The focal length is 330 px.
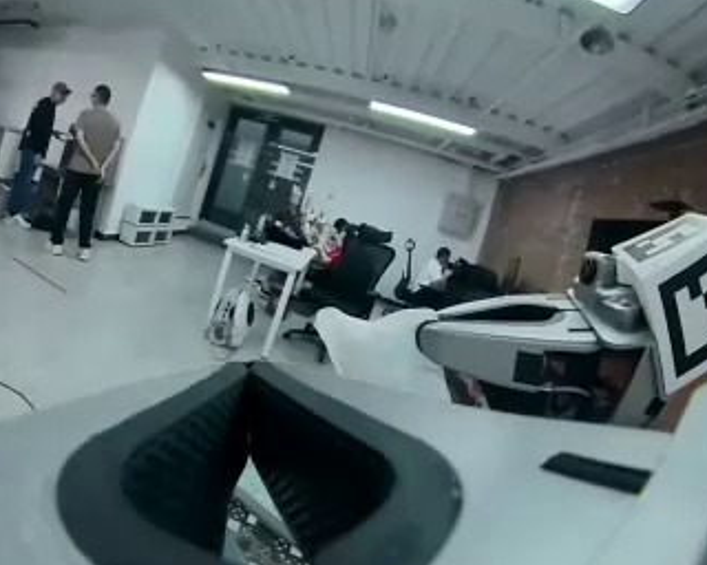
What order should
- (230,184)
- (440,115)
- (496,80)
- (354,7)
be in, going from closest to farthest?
(354,7)
(496,80)
(440,115)
(230,184)

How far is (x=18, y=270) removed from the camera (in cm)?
175.8

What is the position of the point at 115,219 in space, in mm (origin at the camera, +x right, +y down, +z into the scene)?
(-2849, -669, 3308)

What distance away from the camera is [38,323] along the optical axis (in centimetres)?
145.8

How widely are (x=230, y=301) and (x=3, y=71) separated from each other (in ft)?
17.343

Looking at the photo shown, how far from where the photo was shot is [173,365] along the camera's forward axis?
1.866 m

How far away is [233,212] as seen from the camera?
15.856ft

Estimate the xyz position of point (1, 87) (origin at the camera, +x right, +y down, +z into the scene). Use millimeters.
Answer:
(-5119, -2729, 2526)

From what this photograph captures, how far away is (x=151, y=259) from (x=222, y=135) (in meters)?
2.519

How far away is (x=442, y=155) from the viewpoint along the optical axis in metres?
4.991

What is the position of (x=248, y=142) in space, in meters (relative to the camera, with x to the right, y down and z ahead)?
(-1.548, -2.150, 4.629)

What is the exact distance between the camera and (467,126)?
3505mm

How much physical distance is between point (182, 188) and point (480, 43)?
4.387 meters

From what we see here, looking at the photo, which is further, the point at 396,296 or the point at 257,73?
the point at 396,296

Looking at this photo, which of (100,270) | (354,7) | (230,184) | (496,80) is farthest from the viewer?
(230,184)

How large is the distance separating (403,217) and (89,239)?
420.7 centimetres

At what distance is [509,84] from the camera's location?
3003mm

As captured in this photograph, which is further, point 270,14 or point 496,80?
point 496,80

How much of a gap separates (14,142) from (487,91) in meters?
5.873

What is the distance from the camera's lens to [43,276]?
1.889 m

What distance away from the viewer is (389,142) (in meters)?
4.899

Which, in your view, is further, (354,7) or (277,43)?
(277,43)

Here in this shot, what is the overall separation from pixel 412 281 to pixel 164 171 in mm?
3996
